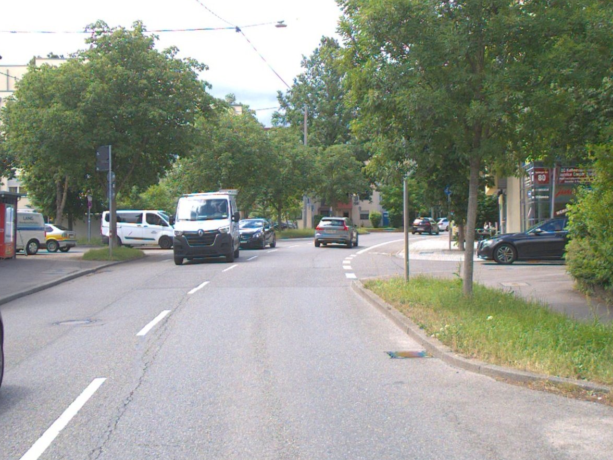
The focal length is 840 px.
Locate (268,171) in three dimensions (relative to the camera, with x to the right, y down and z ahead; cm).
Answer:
(-268, -396, 5921)

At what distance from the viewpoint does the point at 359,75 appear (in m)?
13.0

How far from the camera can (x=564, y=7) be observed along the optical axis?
12590mm

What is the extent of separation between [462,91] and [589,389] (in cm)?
570

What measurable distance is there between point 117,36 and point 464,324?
27172 millimetres

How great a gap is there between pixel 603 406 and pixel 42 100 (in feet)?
105

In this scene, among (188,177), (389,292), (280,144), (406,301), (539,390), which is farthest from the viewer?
(280,144)

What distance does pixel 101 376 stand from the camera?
7860 millimetres

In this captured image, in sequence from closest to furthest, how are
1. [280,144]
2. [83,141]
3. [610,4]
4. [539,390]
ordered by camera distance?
[539,390]
[610,4]
[83,141]
[280,144]

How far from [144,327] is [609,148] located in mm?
7692

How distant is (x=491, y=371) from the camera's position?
8.31m

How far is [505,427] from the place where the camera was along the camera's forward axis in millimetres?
6280

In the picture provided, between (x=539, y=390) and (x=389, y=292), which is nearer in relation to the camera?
(x=539, y=390)

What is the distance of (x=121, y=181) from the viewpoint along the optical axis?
36696 millimetres

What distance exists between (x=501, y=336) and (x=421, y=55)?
4.17 meters

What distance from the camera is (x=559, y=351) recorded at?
8403mm

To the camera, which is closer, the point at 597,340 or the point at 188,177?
the point at 597,340

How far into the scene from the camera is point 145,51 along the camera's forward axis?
117 feet

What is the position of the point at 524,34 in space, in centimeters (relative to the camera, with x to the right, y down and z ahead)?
(309, -264, 1206)

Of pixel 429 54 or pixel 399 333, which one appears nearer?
pixel 399 333

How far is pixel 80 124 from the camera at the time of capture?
32.1 m

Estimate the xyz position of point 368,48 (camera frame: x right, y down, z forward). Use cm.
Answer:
(88, -247, 1204)

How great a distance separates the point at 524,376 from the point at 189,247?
20701 millimetres
